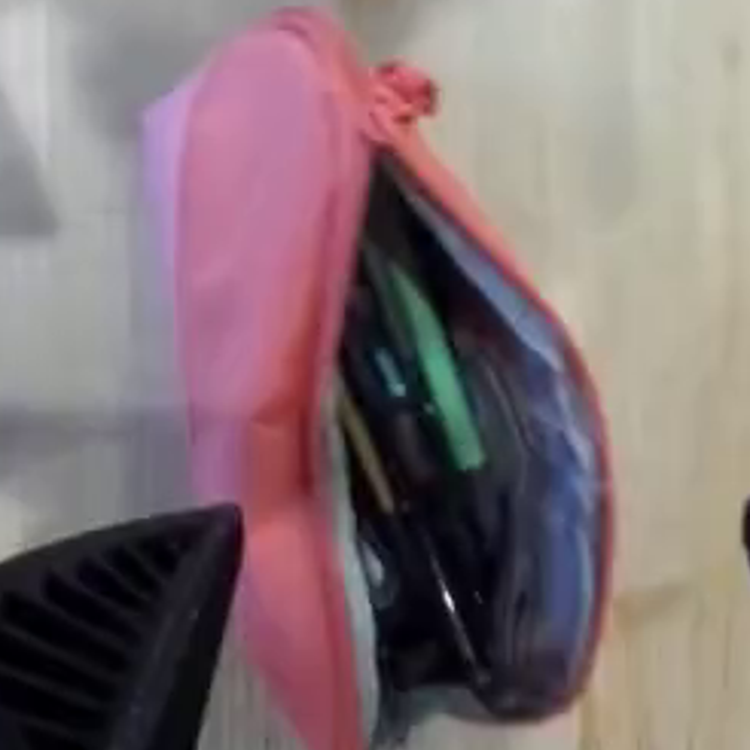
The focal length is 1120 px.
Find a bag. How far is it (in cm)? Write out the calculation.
Location: (394, 410)
Edges: (265, 23), (482, 718)
Size in pixels = √((482 − 265)² + (718 − 23)²) = 728 px
Real size ≈ 21.9 cm
Depth = focal length × real size ÷ size in pixels = 1120 × 21.9 ÷ 728 = 33.7 cm
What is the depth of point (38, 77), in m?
0.344
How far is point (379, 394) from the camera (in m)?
0.348
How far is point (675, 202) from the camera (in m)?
0.412
